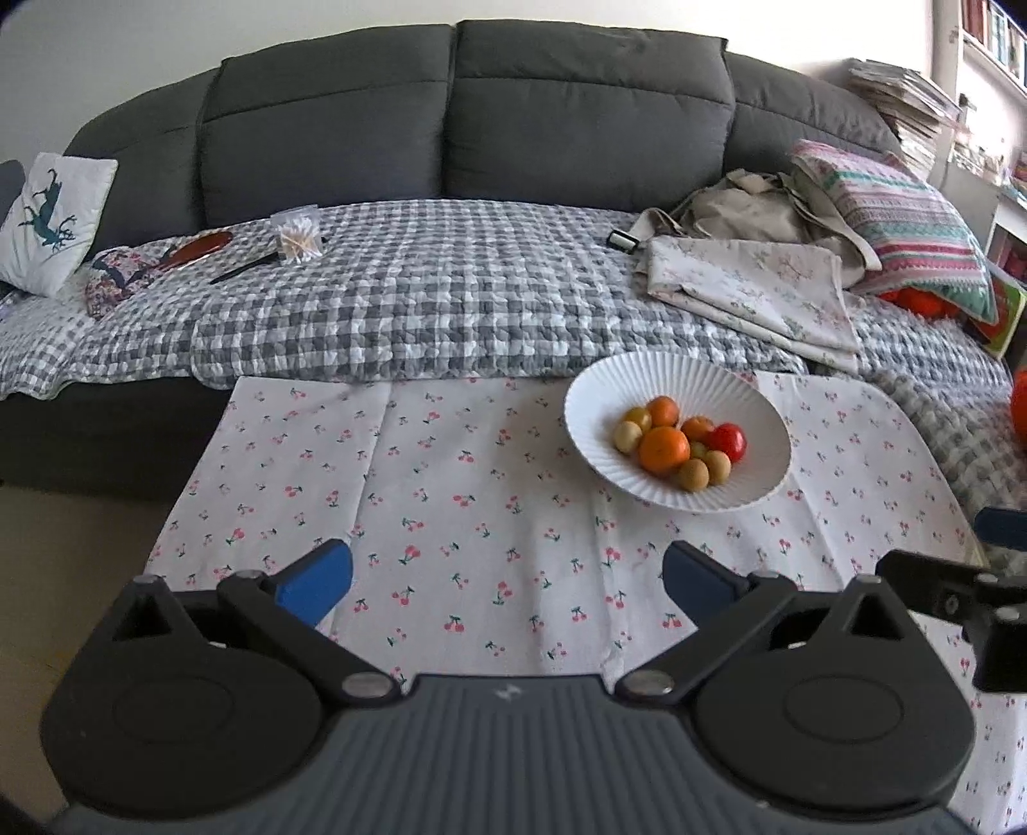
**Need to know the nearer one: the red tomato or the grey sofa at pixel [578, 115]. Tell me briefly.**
The red tomato.

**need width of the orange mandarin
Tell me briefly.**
1.7 inches wide.

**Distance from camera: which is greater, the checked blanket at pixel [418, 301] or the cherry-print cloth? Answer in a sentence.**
The checked blanket is the more distant one.

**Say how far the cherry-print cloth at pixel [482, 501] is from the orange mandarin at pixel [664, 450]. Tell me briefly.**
Looks like 6.1 inches.

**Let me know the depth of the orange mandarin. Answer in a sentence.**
It's roughly 14.6 inches from the lens.

